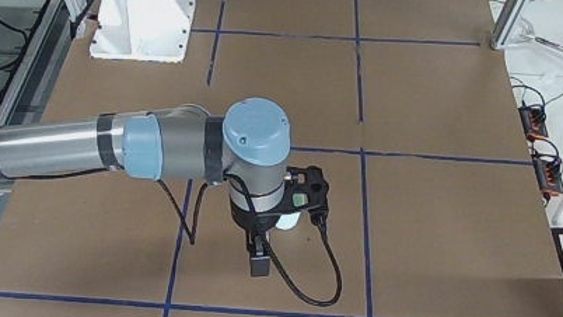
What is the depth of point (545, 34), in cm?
163.7
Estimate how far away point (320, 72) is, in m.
1.397
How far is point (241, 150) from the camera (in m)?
0.572
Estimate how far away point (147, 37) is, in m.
1.428
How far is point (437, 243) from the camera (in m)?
1.104
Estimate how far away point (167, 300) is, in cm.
103.2
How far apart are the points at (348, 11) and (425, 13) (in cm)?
22.8
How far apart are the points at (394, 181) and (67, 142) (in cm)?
75.0
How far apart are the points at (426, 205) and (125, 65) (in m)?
0.861
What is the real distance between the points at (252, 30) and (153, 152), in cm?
98.4
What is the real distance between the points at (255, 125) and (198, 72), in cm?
85.9
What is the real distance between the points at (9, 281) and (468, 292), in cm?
93.2
